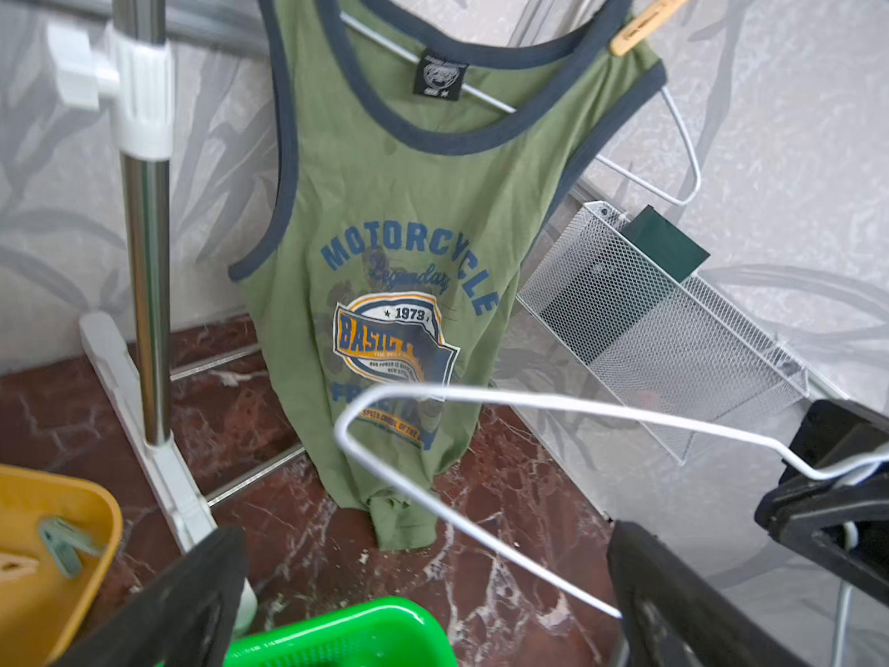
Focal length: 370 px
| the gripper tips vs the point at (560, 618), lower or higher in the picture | higher |
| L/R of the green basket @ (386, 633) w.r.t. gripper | left |
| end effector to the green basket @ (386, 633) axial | 13.8 centimetres |
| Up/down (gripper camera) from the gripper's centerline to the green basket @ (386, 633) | down |
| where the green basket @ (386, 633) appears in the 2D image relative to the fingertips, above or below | below |
